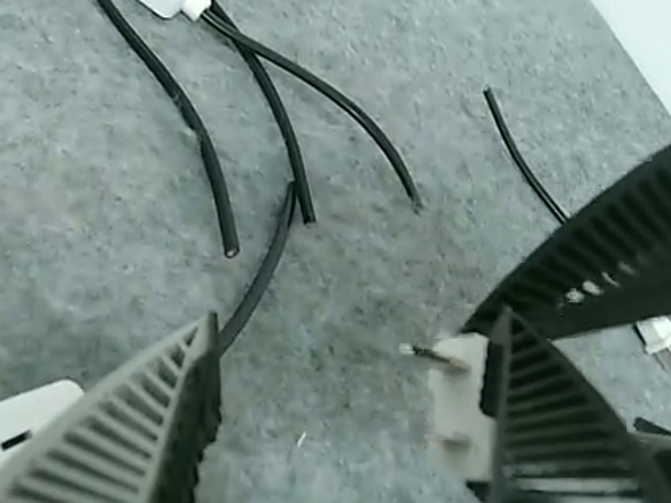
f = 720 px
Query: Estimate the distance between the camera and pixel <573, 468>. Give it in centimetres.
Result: 9.2 centimeters
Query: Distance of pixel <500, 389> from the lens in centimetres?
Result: 10.8 centimeters
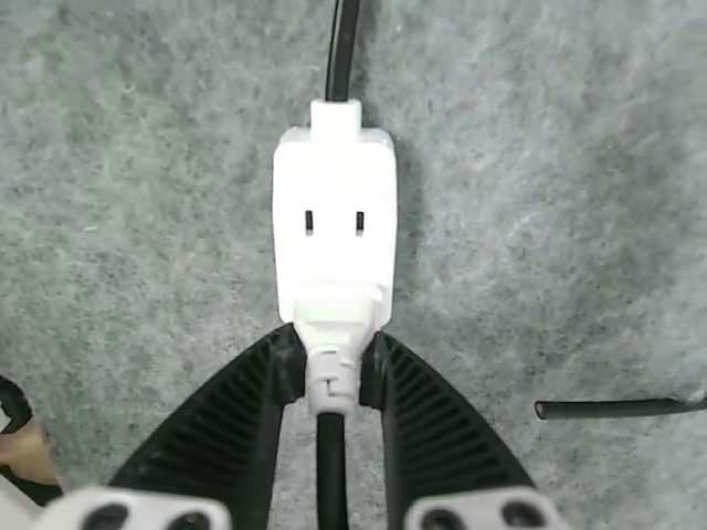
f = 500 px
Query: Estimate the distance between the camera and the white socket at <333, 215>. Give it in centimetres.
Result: 13.0 centimeters
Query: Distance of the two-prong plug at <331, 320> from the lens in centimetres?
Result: 12.5 centimeters
